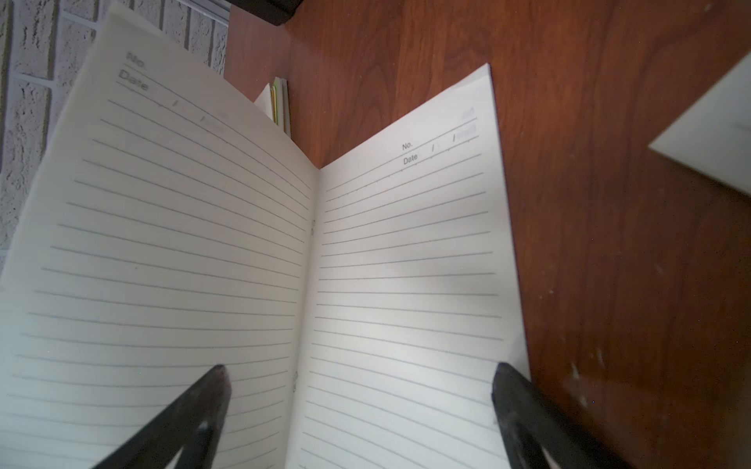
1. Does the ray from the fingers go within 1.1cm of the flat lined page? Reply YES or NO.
NO
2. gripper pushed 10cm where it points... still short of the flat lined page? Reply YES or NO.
NO
